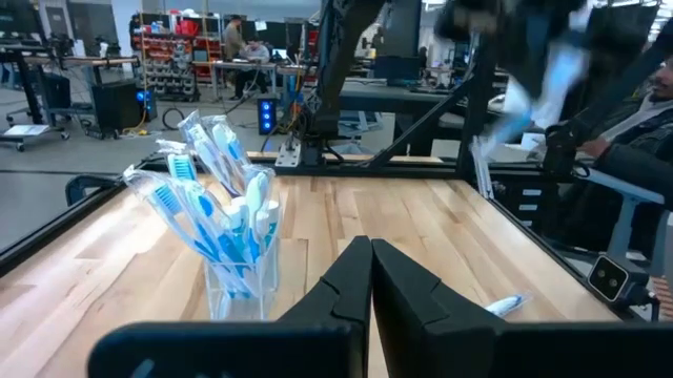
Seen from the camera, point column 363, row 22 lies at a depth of 0.595 m.
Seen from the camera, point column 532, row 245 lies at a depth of 0.562 m.
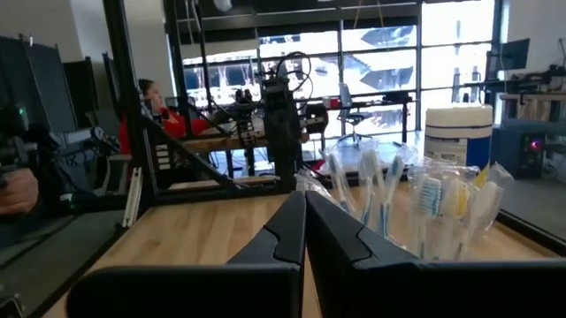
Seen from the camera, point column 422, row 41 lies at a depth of 4.319 m.
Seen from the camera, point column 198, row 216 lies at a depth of 0.653 m.
